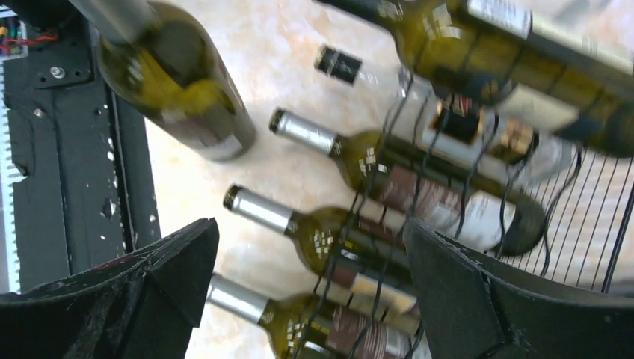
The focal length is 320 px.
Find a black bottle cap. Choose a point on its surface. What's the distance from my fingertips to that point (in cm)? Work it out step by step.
Where the fingertips would meet: pixel (308, 226), depth ≈ 14.9 cm
Black bottle cap: pixel (339, 65), depth ≈ 34.6 cm
Ahead = object depth − fingertip depth = 34.6 − 14.9 = 19.7 cm
Right of the fingertips ≈ 2.8 cm
Down from the fingertips ≈ -14.5 cm
Straight-line distance = √(ahead² + right² + down²) = √(19.7² + 2.8² + (-14.5)²) = 24.6 cm
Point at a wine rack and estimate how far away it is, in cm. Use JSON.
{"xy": [584, 197], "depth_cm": 39.7}
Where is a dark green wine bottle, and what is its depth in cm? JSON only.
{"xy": [351, 149], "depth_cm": 32.8}
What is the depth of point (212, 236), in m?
0.141
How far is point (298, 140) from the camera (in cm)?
33.8
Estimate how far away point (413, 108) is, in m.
0.399
